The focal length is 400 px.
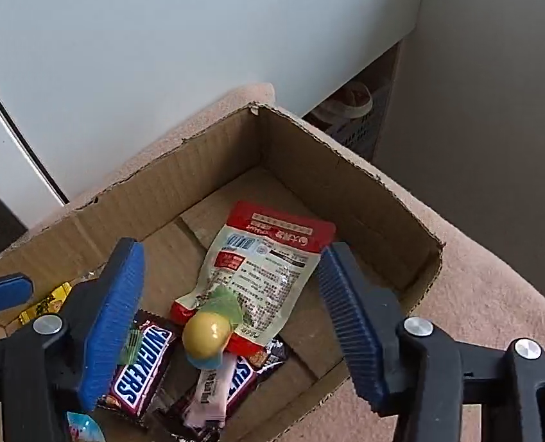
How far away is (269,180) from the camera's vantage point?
29.2 cm

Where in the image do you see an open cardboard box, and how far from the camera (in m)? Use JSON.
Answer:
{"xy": [355, 185], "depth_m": 0.233}

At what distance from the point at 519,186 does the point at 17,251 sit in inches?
30.24

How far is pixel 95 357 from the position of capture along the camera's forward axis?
2.92 inches

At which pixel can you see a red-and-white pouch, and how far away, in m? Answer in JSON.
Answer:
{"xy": [266, 263], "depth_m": 0.244}

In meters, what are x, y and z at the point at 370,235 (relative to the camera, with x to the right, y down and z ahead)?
(0.062, 0.010, 0.246)

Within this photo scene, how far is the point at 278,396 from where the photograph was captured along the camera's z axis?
217mm

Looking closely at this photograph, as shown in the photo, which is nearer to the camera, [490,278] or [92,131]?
[490,278]

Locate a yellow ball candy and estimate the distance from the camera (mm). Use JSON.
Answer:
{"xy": [208, 337], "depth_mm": 197}

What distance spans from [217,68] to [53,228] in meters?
0.21

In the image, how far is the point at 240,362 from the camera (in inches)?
8.29

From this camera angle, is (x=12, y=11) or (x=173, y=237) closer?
(x=12, y=11)

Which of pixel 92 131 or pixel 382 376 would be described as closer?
pixel 382 376

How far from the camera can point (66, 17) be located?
0.20 metres

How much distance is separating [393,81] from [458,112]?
146 mm

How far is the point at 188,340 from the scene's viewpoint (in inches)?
7.83

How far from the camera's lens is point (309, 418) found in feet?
0.70

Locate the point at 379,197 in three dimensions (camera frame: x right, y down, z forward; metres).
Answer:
(0.062, -0.012, 0.222)

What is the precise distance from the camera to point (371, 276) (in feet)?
0.83

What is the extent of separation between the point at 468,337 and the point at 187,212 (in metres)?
0.21
